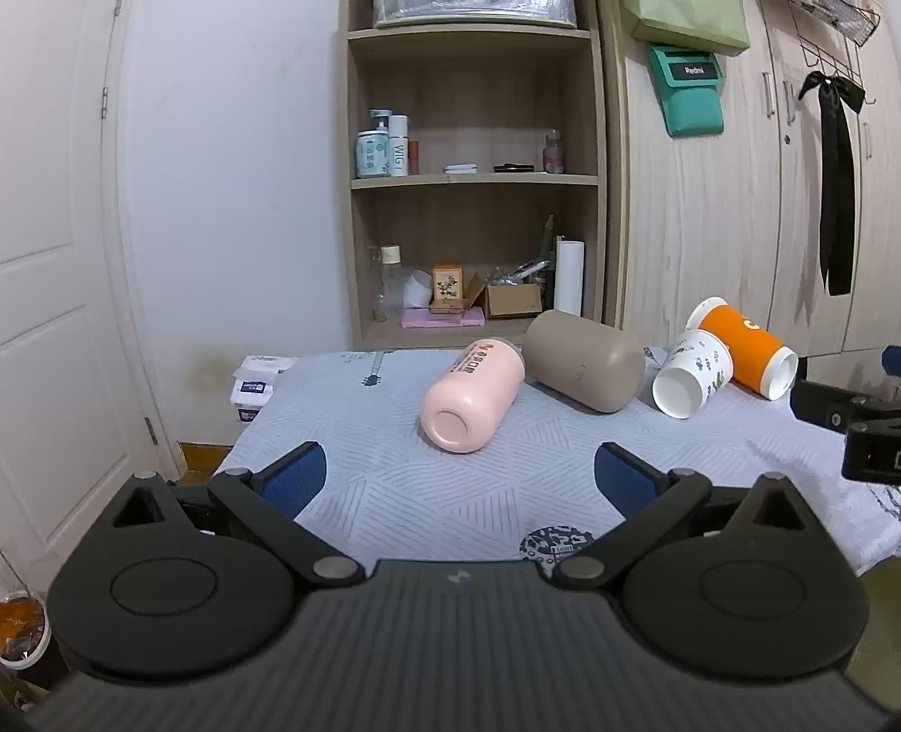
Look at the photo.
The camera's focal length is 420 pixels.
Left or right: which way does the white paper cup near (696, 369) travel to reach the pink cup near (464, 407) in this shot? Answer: Left
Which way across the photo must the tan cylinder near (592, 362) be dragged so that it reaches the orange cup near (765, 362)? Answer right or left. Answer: Right
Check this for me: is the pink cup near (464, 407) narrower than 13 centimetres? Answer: Yes
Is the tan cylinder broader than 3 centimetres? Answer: Yes
